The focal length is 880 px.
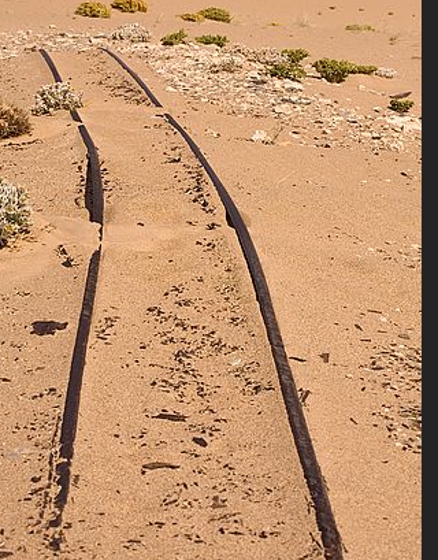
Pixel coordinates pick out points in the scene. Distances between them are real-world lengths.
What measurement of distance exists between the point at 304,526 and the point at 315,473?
39 centimetres

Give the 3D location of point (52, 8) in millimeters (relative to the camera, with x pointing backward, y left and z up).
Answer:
(-36221, 6932, 11301)

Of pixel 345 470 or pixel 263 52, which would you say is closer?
pixel 345 470

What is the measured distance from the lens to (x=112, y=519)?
13.6 feet

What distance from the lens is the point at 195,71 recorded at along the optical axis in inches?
619

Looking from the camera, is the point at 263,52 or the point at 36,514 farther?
the point at 263,52

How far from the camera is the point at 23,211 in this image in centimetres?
787

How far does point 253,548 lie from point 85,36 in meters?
19.2

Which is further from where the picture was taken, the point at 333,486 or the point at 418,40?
the point at 418,40

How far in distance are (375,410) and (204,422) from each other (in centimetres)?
103

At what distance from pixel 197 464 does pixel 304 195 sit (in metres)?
5.32

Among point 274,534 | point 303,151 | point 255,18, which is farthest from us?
point 255,18

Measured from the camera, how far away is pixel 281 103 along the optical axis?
13.6 metres

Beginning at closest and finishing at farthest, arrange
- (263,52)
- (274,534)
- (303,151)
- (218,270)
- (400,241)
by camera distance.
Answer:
(274,534) → (218,270) → (400,241) → (303,151) → (263,52)

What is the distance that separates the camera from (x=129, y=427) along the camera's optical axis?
493 centimetres

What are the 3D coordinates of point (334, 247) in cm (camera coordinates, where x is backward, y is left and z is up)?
(-810, -106, 30)

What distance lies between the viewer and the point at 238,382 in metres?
5.41

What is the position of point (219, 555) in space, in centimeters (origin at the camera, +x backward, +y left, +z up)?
(-394, 0, -122)

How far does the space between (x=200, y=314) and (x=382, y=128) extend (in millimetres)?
7289

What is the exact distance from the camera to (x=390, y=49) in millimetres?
22642

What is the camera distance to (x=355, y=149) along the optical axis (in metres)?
11.6

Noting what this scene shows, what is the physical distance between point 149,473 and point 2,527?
32.3 inches

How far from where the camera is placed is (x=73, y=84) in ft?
47.8
